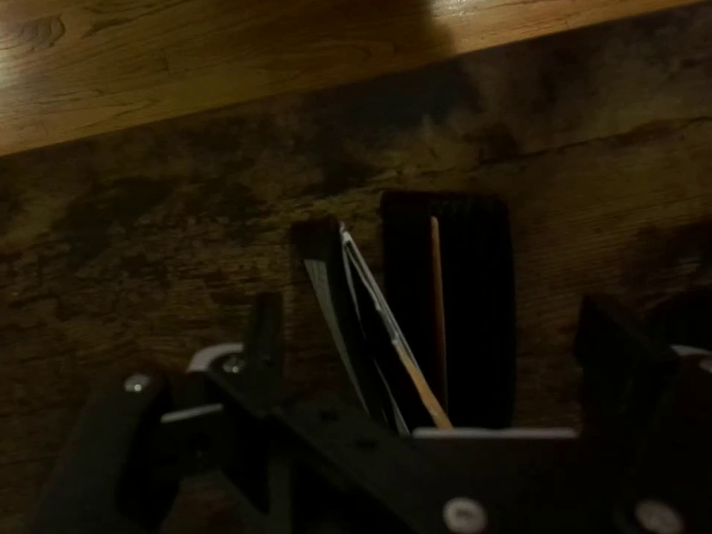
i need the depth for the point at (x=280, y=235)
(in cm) About 26.4 centimetres.
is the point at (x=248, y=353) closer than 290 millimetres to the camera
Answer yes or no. Yes.
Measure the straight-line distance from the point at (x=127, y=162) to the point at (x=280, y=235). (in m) Just about 0.082 metres.
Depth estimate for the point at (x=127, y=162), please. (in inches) 10.2 inches, roughly.
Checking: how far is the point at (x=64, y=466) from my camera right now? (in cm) It's 8.4 centimetres away.
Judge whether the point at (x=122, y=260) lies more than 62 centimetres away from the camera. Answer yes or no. No.
